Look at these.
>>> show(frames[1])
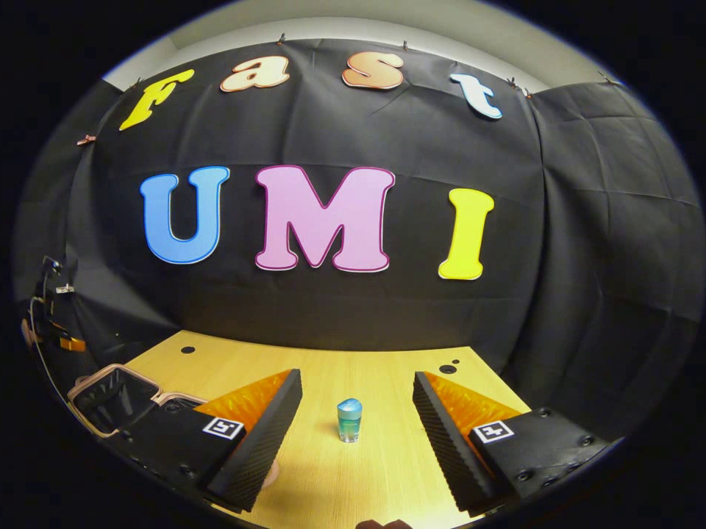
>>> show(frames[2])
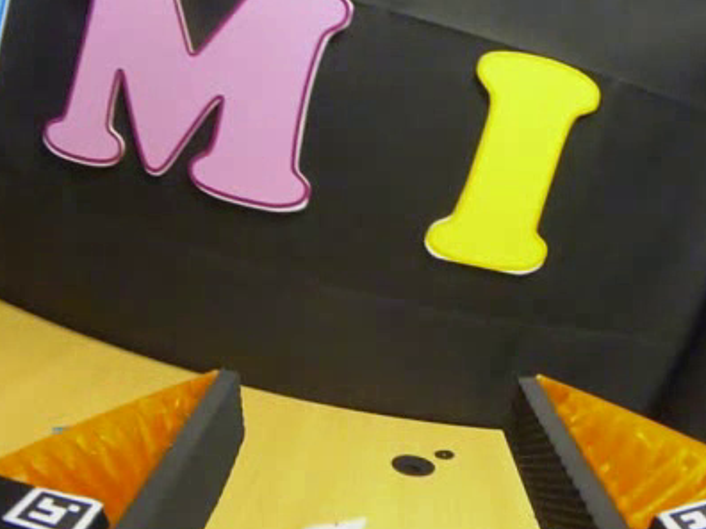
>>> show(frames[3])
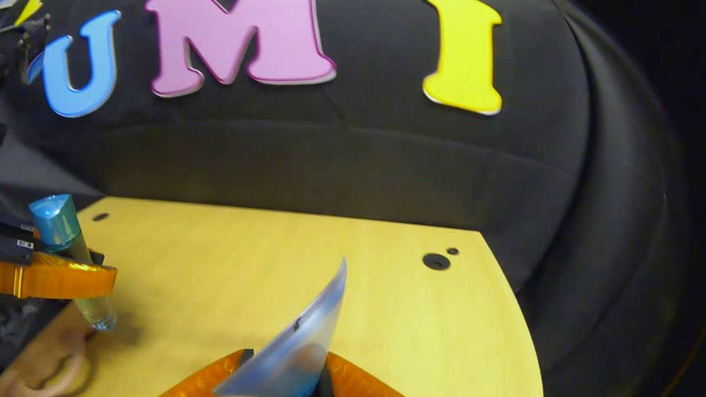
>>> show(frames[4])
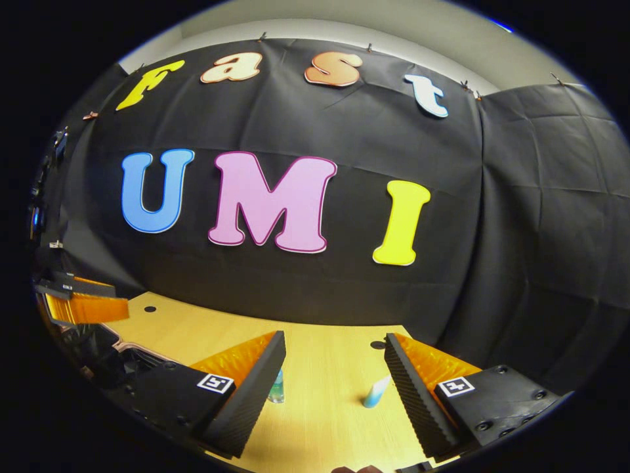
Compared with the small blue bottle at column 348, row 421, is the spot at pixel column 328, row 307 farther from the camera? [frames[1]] yep
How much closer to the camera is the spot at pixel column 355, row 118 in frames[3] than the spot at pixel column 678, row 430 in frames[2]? 25.4 centimetres
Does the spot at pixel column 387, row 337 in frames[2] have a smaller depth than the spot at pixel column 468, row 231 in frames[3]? nope
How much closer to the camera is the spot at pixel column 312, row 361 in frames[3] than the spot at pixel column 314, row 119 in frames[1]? 43.5 centimetres
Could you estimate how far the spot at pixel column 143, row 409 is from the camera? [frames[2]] about 13.2 centimetres
